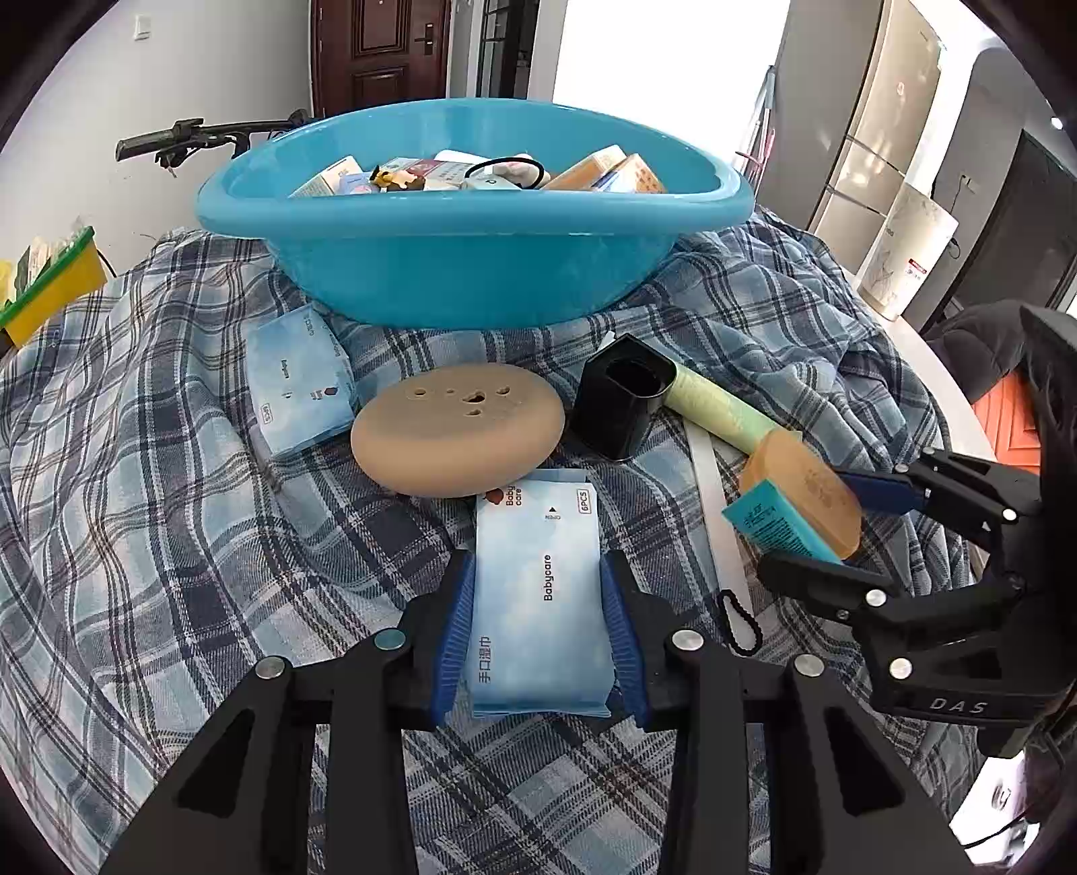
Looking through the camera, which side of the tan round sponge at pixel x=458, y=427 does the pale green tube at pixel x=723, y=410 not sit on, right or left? left
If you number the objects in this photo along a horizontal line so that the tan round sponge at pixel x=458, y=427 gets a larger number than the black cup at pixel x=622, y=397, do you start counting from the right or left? right
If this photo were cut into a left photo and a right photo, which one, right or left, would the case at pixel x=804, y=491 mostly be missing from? left
